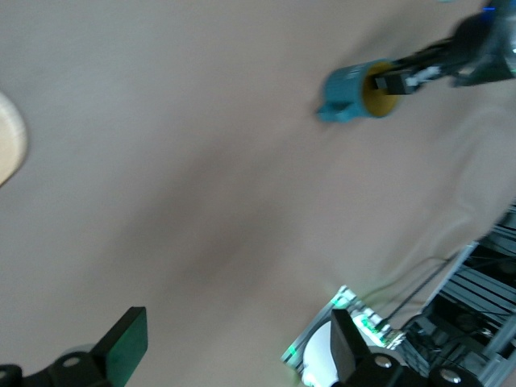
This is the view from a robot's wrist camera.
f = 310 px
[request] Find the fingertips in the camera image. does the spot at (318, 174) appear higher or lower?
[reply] higher
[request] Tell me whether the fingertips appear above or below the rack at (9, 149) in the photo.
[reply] below
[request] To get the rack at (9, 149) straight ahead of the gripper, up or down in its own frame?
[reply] up
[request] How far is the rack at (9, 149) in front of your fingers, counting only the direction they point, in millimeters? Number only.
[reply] 214
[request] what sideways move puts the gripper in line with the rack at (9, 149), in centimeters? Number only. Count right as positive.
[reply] -28.9
